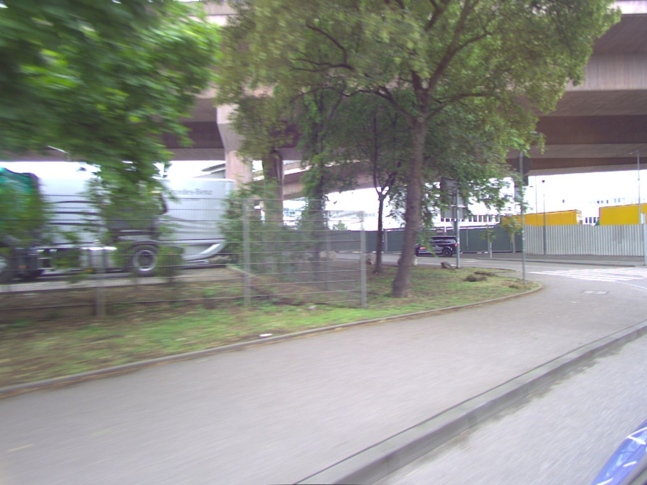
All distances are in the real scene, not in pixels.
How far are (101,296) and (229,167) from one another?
22.4 m

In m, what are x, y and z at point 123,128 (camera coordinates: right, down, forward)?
(-3.19, -1.75, 6.34)

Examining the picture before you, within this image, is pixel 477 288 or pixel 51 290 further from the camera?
pixel 477 288

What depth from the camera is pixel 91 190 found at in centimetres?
735

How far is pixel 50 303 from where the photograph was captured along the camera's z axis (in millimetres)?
6639

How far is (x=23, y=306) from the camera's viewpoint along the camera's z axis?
6.53 m

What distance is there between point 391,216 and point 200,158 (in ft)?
109

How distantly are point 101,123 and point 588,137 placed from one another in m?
44.0

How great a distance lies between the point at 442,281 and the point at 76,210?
449 inches

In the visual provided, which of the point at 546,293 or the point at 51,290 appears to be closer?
the point at 51,290

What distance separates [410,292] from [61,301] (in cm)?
837

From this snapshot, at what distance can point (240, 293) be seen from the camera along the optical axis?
769cm

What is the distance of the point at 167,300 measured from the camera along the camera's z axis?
7.20 meters

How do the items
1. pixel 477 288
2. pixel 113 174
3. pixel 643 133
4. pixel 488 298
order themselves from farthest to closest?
pixel 643 133, pixel 477 288, pixel 488 298, pixel 113 174

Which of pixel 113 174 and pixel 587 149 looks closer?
pixel 113 174

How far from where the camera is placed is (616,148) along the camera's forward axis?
40.8 m

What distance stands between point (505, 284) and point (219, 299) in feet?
30.3

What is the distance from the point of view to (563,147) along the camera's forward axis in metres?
40.5

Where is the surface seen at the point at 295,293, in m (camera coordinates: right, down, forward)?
(-0.56, 0.99, 8.11)

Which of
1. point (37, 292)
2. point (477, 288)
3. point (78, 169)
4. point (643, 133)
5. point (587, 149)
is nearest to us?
point (78, 169)

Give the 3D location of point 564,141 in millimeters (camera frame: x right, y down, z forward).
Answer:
(22983, -9285, 38494)

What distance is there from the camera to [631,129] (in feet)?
125

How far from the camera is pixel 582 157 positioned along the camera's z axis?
47724 millimetres
